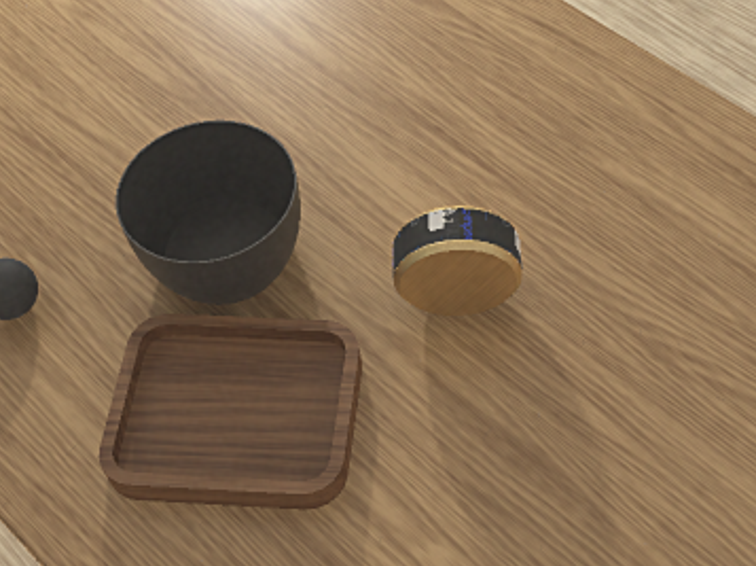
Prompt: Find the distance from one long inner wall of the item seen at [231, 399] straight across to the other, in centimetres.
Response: 10.8 cm

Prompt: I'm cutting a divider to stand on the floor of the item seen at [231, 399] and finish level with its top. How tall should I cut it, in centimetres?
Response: 1.4 cm

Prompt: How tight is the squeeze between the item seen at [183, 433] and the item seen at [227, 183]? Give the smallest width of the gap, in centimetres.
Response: 1.2 cm

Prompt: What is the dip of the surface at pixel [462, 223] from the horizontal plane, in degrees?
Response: 8°

